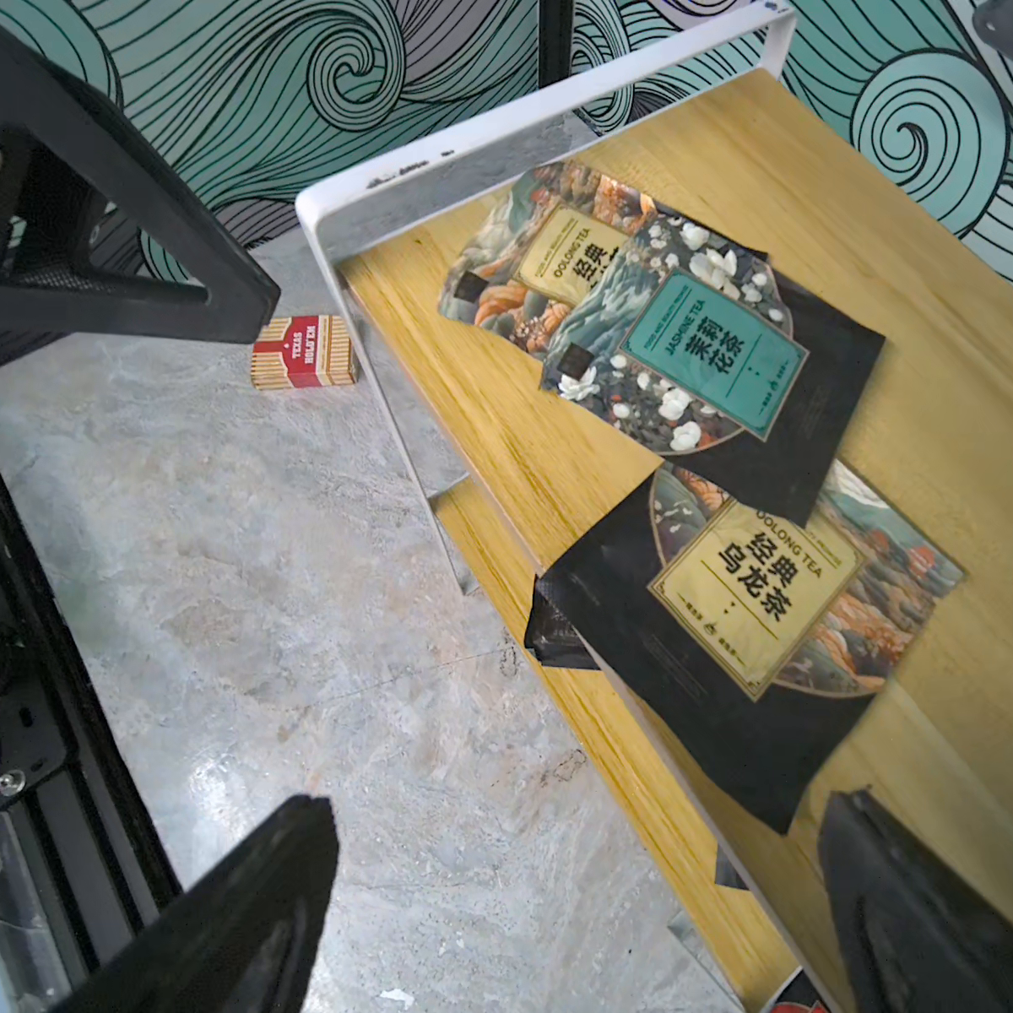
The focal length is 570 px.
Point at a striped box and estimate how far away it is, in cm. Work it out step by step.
Position in the image: (302, 346)
Edges: (300, 316), (303, 386)
Apparent size = √((303 - 300)² + (386 - 316)²) = 70 px
Actual size ≈ 6.7 cm
Distance from the camera = focal length × actual size / apparent size = 570 × 6.7 / 70 = 54.6 cm
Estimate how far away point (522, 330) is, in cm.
17.5
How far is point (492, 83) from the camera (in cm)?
69.4
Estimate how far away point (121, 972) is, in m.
0.061
